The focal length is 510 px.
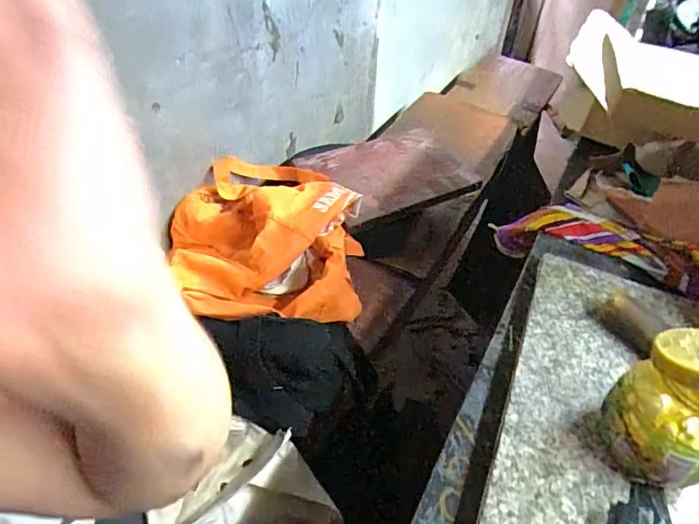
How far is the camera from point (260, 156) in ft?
2.983

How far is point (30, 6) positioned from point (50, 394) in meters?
0.095

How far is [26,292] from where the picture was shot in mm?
116

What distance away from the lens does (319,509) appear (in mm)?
567

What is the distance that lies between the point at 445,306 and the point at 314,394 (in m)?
0.352

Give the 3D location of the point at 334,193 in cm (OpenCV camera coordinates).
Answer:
(-2.1, -9.5, 70.9)

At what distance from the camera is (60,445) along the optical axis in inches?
9.77

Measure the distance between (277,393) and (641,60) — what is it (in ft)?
1.892

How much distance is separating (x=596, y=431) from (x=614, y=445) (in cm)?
2.7

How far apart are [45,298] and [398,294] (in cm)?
69.7

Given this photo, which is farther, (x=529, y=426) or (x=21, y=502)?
(x=529, y=426)

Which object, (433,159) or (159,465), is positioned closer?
(159,465)

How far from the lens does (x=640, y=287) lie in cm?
45.4

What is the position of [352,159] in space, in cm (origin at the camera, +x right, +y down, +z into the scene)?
(0.6, -17.5, 86.0)

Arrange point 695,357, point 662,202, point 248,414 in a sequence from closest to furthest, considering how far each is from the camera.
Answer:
1. point 695,357
2. point 662,202
3. point 248,414

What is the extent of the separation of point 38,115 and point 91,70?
0.016 m

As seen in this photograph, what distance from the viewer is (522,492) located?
1.031 feet

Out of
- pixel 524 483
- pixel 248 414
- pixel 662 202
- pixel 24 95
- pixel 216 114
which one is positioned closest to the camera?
pixel 24 95

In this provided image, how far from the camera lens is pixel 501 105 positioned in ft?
4.562

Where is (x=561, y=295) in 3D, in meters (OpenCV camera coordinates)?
(0.189, 0.030, 0.440)

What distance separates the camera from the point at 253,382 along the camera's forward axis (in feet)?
1.784

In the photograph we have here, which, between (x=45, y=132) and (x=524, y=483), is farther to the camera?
(x=524, y=483)

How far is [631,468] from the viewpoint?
31.3 cm
